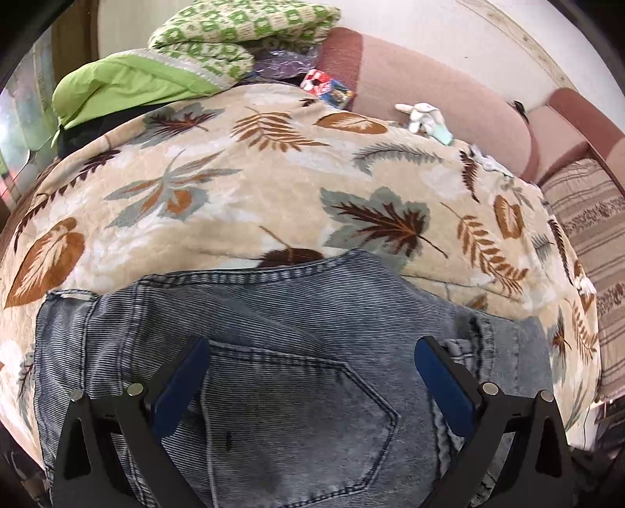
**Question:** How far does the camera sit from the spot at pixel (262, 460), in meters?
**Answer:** 0.099

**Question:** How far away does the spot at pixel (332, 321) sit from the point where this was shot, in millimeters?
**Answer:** 166

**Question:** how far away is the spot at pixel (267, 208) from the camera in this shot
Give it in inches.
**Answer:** 9.3

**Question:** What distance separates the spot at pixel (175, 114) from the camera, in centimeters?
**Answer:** 31.7

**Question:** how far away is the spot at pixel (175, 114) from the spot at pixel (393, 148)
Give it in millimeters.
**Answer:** 403

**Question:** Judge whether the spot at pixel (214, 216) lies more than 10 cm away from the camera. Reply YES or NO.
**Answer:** YES

